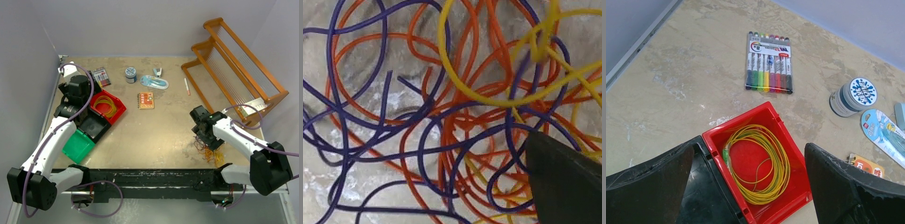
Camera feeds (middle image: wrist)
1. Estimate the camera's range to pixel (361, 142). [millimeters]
around 187 mm
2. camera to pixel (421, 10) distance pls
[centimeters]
around 16.1 cm
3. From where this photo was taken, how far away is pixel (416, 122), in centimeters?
around 18.2 cm
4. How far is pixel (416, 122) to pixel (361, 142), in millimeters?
around 28 mm
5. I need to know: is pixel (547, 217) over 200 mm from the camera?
no
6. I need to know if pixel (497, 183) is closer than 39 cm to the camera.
yes
